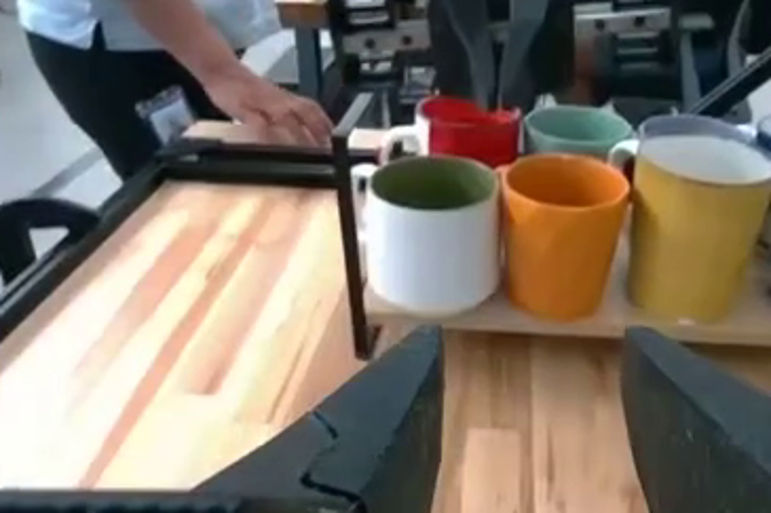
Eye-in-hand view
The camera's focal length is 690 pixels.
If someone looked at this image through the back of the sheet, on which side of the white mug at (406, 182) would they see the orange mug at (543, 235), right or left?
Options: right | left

left

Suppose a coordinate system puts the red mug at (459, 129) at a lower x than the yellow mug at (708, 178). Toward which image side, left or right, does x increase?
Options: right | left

right

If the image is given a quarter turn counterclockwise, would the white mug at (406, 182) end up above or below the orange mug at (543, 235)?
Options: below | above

below

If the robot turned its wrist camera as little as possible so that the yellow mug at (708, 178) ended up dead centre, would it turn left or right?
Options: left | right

right

